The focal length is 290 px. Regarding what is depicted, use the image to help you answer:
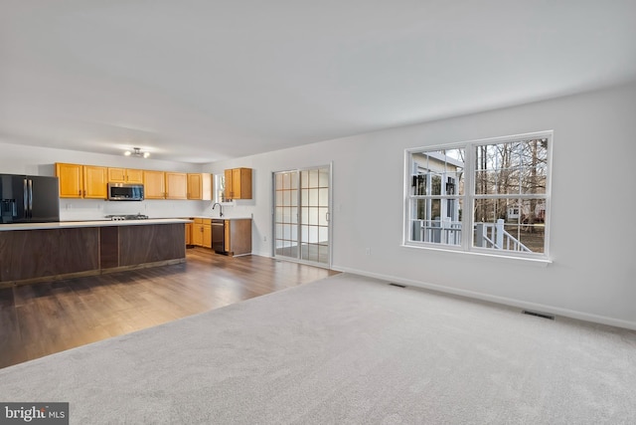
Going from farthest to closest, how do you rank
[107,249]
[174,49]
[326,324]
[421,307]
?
[107,249] > [421,307] > [326,324] > [174,49]

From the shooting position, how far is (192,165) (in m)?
8.70

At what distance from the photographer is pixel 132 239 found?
5469 mm

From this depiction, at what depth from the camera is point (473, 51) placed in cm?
234

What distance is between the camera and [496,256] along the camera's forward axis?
12.3 ft

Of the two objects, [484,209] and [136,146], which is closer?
[484,209]

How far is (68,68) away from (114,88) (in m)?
0.45

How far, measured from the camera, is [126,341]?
8.44ft

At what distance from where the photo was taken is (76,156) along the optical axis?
21.6ft

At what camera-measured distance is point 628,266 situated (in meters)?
3.00

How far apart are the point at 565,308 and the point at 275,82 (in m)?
4.03

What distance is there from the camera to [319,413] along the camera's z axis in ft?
5.67

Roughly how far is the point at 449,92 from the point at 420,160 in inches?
59.6

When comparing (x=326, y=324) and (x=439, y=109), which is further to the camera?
(x=439, y=109)

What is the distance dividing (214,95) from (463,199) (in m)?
3.49

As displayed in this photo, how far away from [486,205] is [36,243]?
21.9 ft

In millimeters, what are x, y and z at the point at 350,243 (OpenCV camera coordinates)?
(581, 554, 5281)

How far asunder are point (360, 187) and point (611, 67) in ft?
10.7

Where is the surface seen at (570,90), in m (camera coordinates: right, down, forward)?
(2.66, -1.29, 3.09)

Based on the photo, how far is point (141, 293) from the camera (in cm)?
402

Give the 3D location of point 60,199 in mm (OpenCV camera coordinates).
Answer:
(-5684, -285, 6469)

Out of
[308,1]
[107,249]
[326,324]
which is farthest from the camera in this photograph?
[107,249]

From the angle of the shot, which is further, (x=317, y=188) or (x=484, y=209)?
(x=317, y=188)
